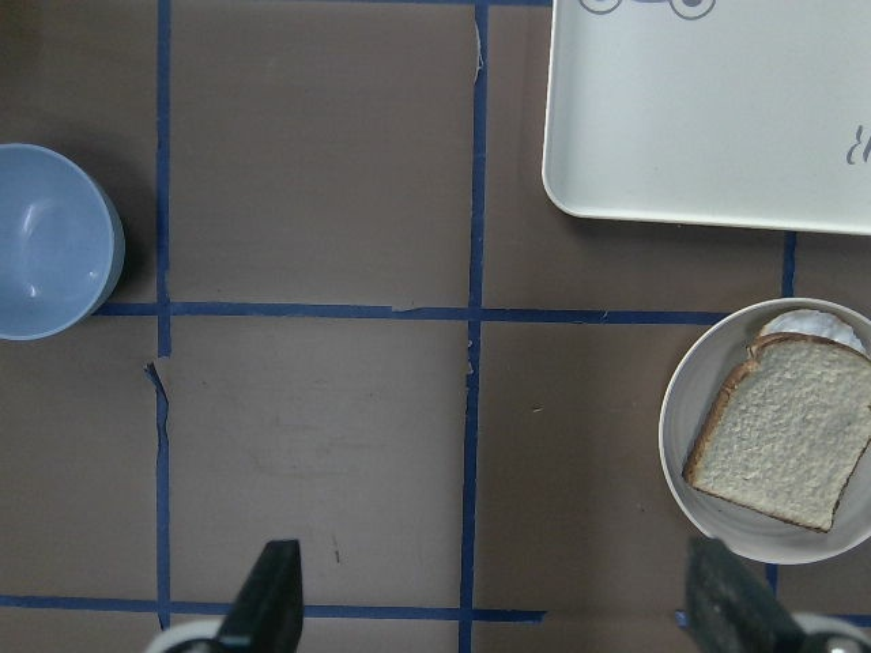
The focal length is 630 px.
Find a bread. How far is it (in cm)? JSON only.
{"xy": [784, 436], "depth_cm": 45.7}
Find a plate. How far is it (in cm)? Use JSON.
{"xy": [760, 538], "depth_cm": 48.5}
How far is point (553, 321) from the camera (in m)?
0.488
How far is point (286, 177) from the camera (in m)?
0.483
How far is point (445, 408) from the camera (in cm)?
49.2
